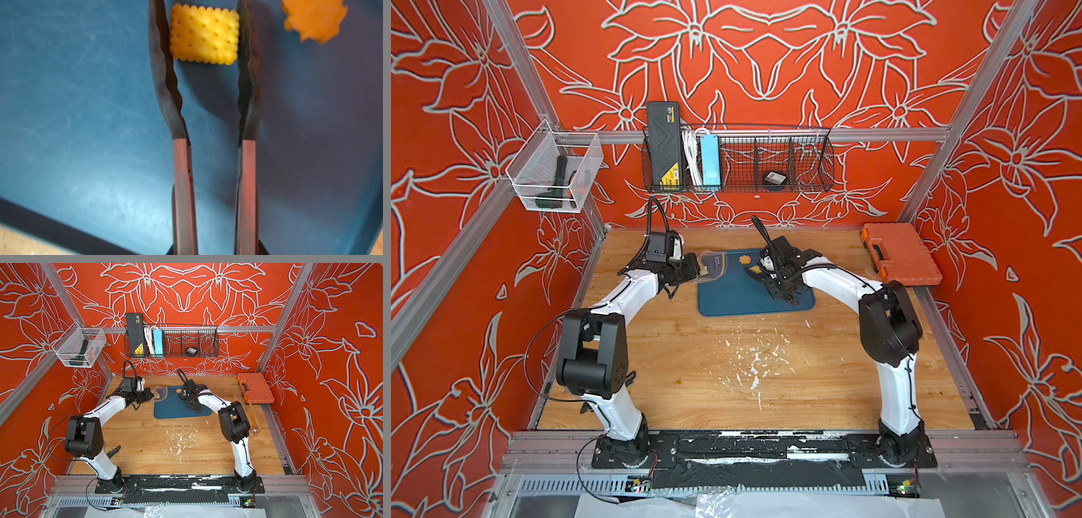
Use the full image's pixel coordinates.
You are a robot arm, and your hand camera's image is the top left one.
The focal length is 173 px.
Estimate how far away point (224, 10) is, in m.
0.11
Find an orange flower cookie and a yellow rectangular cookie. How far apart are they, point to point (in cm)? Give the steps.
Orange flower cookie: at (314, 18), depth ≈ 11.9 cm
Yellow rectangular cookie: at (204, 37), depth ≈ 11.2 cm
Difference in the image plane ≈ 7.6 cm
Depth difference = 11.9 - 11.2 = 0.7 cm
Straight-line distance = sqrt(difference in the image plane^2 + depth difference^2) = sqrt(7.6^2 + 0.7^2) = 7.6 cm
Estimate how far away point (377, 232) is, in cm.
14.0
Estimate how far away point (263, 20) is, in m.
0.13
